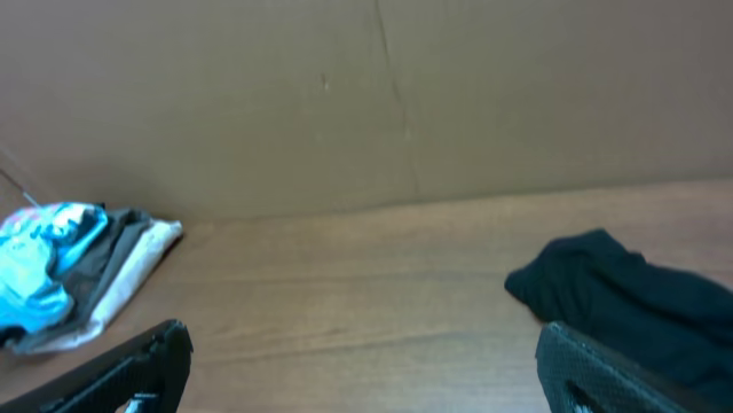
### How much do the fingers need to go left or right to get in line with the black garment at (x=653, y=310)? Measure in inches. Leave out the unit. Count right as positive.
+12.2

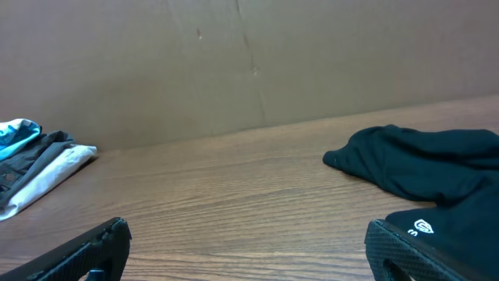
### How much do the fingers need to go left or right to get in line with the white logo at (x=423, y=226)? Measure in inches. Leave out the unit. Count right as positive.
+7.4

